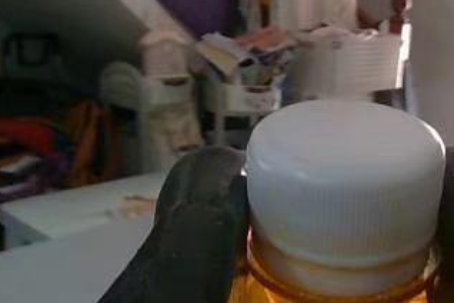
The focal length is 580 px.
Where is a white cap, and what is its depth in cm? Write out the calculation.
Pixel: (346, 173)
Endpoints: (249, 190), (437, 207)
Apparent size = √((437 - 249)² + (207 - 190)²) = 189 px
Physical size ≈ 2.5 cm
Depth = focal length · physical size / apparent size = 580 · 2.5 / 189 = 7.7 cm
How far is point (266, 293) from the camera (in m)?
0.08
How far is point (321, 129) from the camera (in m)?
0.08
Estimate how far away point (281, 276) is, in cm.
7.9
